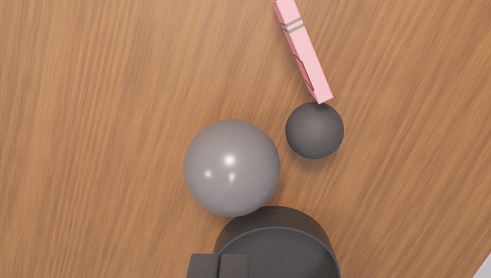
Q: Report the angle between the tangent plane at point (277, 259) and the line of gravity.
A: about 90 deg
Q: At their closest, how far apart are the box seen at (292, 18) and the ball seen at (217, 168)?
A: about 1.5 in
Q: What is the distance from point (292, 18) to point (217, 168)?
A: about 3.8 in
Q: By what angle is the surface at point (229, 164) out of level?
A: about 24 deg
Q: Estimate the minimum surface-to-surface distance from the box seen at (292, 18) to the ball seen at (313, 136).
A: about 0.2 in
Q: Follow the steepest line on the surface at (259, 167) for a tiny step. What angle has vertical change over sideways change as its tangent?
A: about 39 deg
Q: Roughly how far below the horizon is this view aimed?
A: about 70 deg
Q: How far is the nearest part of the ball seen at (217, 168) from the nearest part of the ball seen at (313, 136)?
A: about 0.4 in
